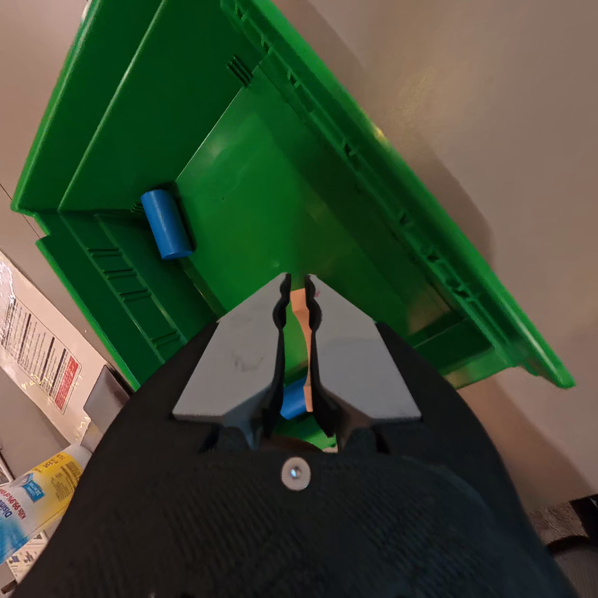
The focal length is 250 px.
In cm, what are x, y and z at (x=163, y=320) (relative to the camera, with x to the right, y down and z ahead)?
(-11.9, 1.9, 22.1)

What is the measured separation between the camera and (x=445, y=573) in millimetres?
39

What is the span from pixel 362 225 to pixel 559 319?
15.0cm

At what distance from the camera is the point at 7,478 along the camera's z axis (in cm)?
54.0

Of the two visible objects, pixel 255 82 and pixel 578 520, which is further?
pixel 578 520

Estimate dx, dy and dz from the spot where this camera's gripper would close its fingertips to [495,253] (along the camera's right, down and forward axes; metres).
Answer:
(0.139, -0.018, 0.025)

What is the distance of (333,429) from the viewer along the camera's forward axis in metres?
0.075

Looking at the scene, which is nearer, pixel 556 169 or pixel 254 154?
pixel 556 169

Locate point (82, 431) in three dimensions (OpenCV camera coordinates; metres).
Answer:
(-0.353, 0.215, 0.408)

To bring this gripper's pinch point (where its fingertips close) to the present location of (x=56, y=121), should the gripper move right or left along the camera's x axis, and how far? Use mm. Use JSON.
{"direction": "left", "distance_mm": 156}

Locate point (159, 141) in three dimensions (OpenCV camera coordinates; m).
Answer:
(-0.116, -0.131, 0.210)

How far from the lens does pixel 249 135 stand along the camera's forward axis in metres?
0.219

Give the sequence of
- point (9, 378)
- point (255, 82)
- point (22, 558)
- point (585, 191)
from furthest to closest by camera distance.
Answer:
point (22, 558)
point (9, 378)
point (255, 82)
point (585, 191)

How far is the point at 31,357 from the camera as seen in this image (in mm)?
415

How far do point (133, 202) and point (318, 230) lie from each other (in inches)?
7.23

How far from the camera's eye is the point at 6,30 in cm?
29.6

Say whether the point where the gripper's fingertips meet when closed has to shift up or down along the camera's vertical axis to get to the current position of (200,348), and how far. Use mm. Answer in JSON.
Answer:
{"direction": "down", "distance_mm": 31}

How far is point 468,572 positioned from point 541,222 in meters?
0.206

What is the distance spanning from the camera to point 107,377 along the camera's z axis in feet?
1.146

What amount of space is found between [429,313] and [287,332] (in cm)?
12.4

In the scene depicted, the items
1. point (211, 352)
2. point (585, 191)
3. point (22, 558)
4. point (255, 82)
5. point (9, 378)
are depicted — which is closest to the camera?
point (211, 352)

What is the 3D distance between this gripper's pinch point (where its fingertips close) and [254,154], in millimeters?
137

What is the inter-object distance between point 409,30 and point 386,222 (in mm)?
128

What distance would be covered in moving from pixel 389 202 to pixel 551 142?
119 millimetres

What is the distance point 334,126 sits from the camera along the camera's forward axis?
0.422ft

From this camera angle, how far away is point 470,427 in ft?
0.203

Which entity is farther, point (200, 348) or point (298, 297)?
point (298, 297)
